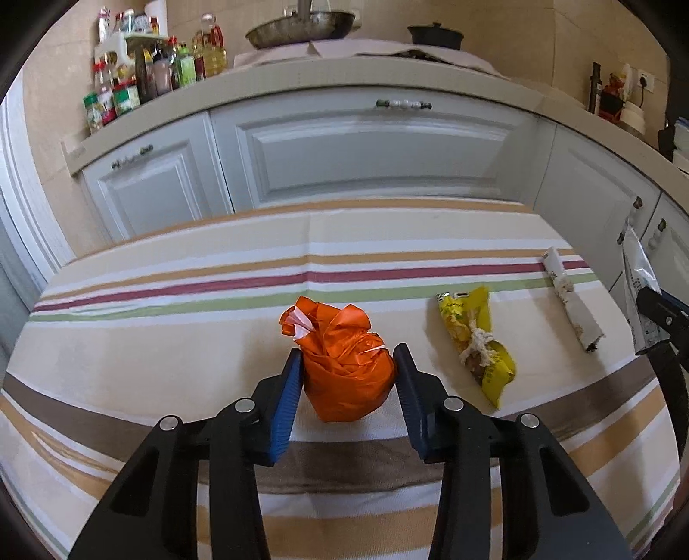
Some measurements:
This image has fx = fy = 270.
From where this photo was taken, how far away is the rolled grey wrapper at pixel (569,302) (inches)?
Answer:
About 6.2 in
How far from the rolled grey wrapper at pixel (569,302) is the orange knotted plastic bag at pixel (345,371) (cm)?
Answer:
About 19.0 cm
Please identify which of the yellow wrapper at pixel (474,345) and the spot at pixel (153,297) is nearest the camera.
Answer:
The yellow wrapper at pixel (474,345)
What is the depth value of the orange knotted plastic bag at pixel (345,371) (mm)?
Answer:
About 96 mm
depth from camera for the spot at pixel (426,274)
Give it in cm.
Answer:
About 19.6 cm
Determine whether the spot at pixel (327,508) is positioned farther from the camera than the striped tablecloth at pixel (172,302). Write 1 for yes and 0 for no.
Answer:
0
